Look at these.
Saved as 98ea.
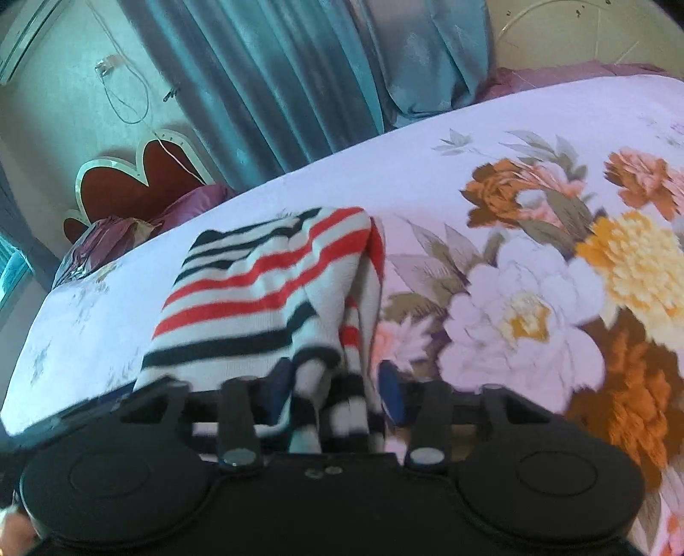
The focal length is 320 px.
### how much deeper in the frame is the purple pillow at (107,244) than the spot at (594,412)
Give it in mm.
1169

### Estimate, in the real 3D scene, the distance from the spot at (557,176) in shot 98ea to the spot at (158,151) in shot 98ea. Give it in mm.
1774

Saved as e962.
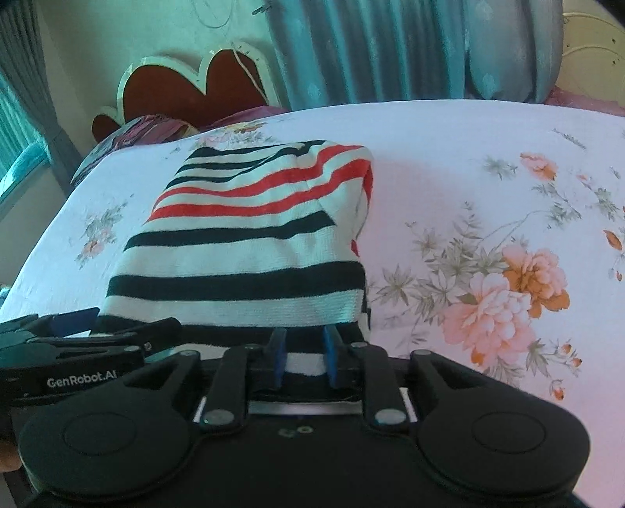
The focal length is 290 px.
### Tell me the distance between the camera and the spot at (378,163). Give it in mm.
293

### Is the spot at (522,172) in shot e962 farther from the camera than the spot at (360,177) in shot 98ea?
no

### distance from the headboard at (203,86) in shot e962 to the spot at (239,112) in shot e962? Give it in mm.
264

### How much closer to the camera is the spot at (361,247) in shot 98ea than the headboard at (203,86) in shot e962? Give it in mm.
1047

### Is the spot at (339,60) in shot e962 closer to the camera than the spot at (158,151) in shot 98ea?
yes

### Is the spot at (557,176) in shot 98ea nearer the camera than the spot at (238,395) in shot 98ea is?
no

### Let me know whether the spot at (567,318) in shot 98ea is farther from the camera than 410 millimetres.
no

